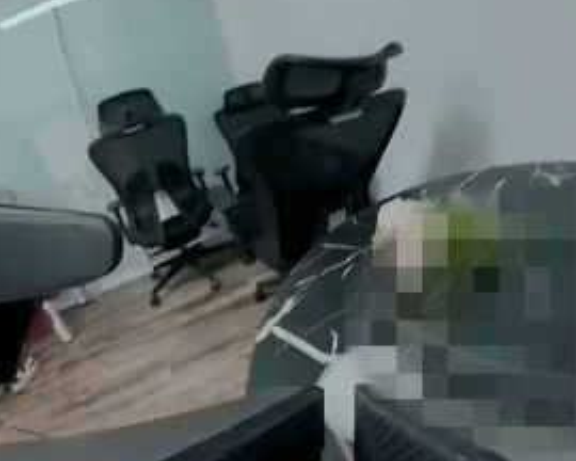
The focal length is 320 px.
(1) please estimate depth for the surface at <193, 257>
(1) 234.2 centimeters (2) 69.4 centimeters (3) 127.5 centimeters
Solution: 1
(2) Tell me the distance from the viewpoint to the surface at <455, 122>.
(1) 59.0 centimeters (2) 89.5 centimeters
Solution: 2
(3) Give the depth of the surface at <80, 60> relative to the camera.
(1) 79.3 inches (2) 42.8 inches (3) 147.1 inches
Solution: 1
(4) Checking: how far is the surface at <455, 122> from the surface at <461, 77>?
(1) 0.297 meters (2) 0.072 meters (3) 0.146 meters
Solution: 3
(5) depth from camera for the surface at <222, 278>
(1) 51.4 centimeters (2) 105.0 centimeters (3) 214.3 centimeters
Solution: 3
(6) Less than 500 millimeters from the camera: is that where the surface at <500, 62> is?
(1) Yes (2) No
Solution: 2
